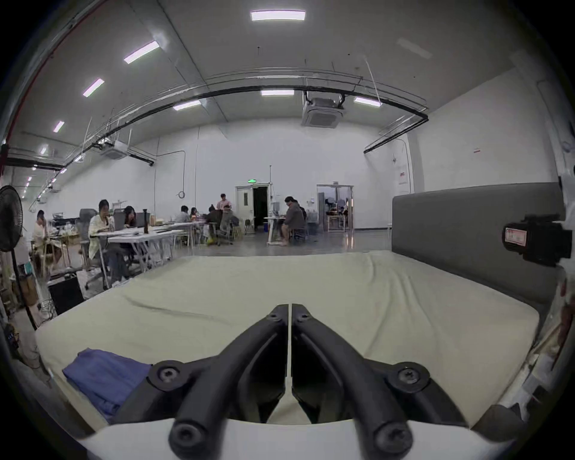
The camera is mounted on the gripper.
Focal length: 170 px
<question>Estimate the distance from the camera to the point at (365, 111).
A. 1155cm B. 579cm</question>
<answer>B</answer>
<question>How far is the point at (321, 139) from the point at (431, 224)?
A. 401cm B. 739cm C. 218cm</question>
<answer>B</answer>
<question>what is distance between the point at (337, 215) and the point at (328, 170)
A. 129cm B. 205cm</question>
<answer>B</answer>
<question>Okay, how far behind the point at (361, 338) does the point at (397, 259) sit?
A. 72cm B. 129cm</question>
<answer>A</answer>
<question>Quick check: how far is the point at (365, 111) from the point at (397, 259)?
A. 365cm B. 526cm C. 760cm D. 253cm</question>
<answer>C</answer>
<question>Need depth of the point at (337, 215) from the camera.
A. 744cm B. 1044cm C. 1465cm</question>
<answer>A</answer>
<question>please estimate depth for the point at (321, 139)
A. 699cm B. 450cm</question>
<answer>A</answer>
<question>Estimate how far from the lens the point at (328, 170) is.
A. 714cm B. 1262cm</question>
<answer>A</answer>
